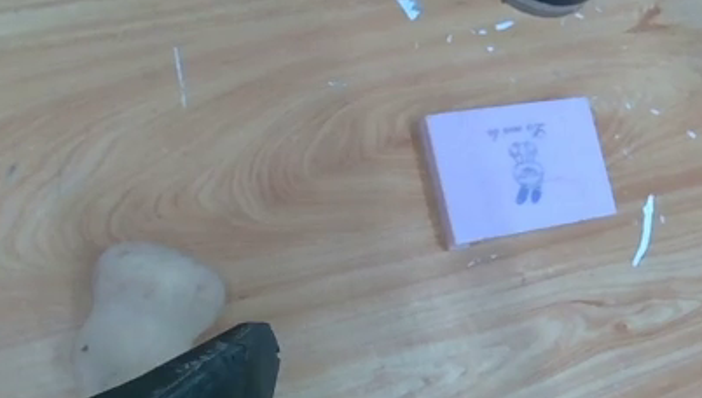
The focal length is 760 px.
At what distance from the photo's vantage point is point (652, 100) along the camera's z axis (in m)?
0.328

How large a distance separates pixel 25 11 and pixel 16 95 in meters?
0.030

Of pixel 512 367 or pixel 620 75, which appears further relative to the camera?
pixel 620 75

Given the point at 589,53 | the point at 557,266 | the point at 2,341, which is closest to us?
the point at 2,341

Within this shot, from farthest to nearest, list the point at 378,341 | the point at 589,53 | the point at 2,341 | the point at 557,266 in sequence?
the point at 589,53 → the point at 557,266 → the point at 378,341 → the point at 2,341

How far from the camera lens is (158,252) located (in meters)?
0.241

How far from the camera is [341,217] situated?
0.287 metres

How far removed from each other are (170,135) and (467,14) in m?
0.128

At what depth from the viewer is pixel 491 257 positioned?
29.4cm

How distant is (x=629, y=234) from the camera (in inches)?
12.17

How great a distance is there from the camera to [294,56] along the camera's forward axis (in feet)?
0.977

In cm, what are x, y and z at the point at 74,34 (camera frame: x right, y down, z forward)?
(-9.2, -5.6, 28.4)

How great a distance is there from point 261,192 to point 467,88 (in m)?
0.094

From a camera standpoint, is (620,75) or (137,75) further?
(620,75)

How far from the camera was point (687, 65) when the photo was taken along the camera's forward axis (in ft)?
1.103

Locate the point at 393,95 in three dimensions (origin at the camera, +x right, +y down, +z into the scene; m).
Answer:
(0.018, -0.041, 0.302)

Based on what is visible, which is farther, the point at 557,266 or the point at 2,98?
the point at 557,266

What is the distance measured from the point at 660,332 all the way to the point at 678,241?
0.138 ft

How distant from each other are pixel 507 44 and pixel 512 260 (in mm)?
93

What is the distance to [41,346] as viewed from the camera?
0.844 feet

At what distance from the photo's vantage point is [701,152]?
0.327m

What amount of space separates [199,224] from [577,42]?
17.7 cm

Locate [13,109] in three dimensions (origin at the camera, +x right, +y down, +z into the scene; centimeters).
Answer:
(-10.8, -2.9, 27.4)
